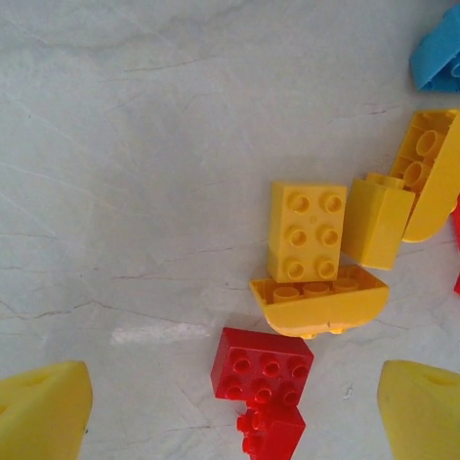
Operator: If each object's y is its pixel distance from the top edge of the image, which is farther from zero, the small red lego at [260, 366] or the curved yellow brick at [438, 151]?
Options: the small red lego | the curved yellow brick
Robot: the small red lego
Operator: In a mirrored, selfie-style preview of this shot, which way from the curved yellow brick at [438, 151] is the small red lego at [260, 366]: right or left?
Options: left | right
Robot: right
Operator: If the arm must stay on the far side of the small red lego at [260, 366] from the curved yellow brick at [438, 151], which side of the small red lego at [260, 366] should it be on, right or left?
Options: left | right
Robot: left
